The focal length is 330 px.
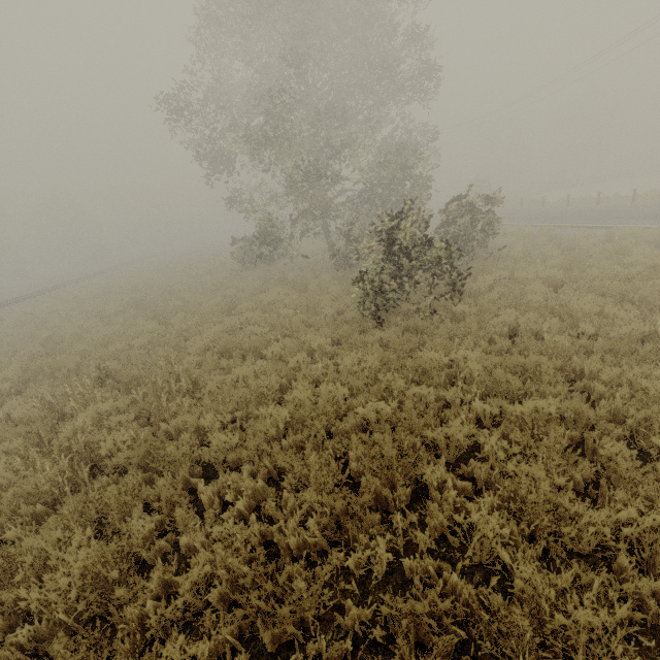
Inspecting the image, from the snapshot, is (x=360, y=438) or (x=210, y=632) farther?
(x=360, y=438)

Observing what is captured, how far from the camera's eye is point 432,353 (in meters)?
6.39

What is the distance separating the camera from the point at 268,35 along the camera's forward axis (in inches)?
787

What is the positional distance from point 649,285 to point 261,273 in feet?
54.5

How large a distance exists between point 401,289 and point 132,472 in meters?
8.80

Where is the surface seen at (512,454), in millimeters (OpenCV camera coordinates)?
(2344, 1600, 4250)

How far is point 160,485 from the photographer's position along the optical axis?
4.72 m

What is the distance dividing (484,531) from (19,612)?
4.79 meters

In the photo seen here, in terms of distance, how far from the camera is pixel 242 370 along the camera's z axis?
7430 mm

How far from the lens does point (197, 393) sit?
727 centimetres

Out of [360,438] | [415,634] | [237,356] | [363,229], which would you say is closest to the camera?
[415,634]

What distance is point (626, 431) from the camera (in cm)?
428

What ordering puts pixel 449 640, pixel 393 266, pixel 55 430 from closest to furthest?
pixel 449 640 → pixel 55 430 → pixel 393 266

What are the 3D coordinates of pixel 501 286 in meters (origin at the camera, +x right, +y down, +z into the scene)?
(5.38, -1.37, 10.34)

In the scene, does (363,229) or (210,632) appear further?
(363,229)

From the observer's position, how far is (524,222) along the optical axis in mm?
22406

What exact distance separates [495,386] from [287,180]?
14.2m

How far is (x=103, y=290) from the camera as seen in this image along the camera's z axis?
24.7 meters

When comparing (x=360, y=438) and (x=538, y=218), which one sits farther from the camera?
(x=538, y=218)

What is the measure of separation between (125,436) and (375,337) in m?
5.41
